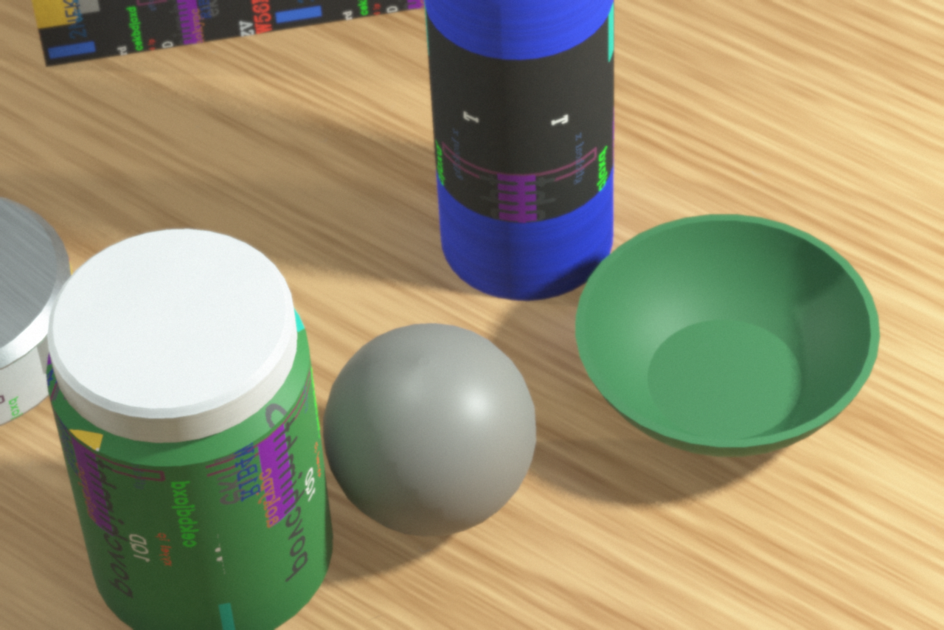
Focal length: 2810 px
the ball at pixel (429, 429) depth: 33 inches
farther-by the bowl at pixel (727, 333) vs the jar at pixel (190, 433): 6 inches
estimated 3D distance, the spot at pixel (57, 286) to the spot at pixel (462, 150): 6 inches
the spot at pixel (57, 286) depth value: 36 inches
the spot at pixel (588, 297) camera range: 36 inches
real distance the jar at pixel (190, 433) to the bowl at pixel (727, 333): 9 inches
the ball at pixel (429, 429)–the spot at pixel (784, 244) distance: 6 inches
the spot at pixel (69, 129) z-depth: 40 inches
